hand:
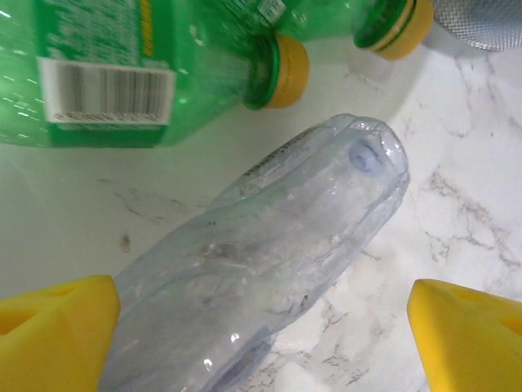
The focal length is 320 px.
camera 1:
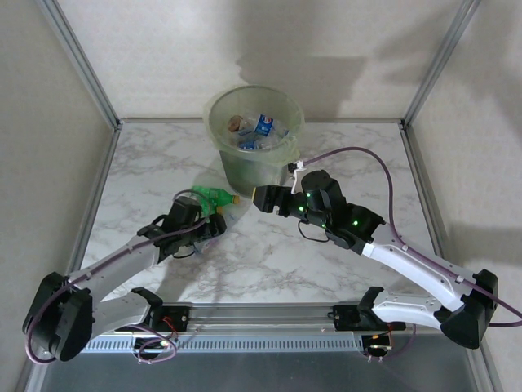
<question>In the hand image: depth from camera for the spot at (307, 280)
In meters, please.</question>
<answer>0.162 m.</answer>
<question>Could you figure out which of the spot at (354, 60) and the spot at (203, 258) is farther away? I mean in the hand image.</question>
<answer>The spot at (354, 60).</answer>
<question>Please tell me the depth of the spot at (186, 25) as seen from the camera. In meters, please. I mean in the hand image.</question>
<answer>0.087 m.</answer>
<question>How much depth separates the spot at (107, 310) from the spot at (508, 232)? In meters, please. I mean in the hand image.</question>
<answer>0.153 m.</answer>
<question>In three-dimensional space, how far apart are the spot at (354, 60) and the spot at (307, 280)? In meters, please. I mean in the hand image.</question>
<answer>0.124 m.</answer>
